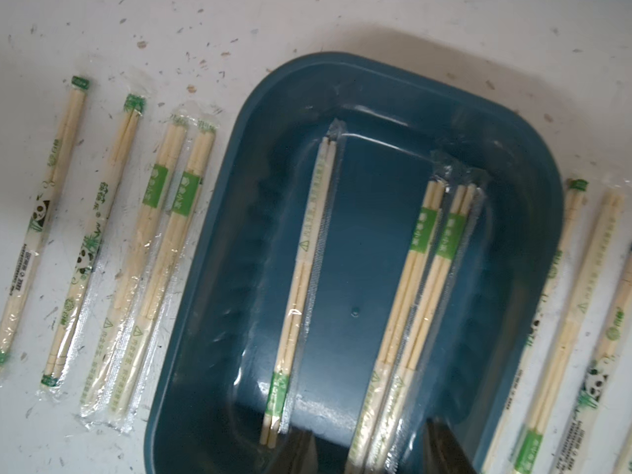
the smooth plastic tray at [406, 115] offset from the fingertips along pointing direction: 14.5 cm.
gripper-frame in-plane gripper move to the smooth plastic tray: 2.4 cm to the right, 7.3 cm up.
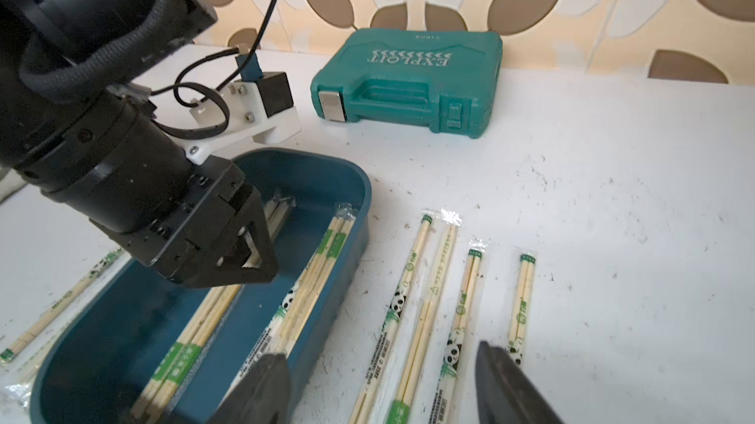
the green tool case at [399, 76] offset from the fingertips along pointing direction: 39.6 cm.
gripper-frame in-plane gripper move to the green tool case: 2.9 cm to the right, 0.9 cm up.
